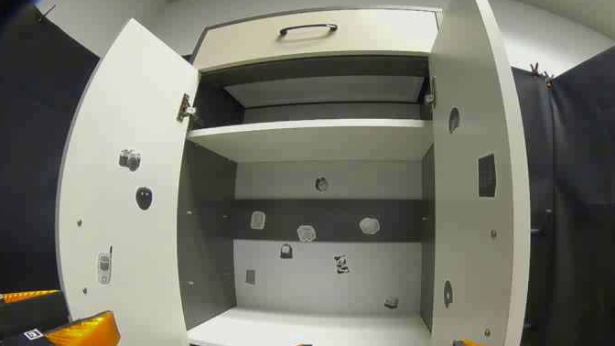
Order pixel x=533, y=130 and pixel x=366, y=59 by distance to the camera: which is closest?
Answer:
pixel x=366, y=59
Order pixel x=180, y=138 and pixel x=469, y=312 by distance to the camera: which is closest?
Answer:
pixel x=469, y=312
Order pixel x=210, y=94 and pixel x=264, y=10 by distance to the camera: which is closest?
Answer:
pixel x=210, y=94
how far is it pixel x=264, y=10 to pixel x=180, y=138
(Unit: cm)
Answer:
115.7
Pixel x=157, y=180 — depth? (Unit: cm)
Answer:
46.9
